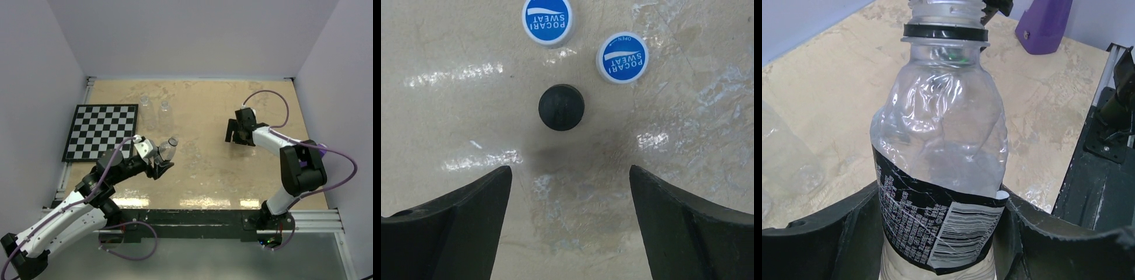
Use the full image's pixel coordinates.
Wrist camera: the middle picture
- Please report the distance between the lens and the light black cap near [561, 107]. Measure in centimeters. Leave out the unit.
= 14.7
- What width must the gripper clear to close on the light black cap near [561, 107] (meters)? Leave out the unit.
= 0.029
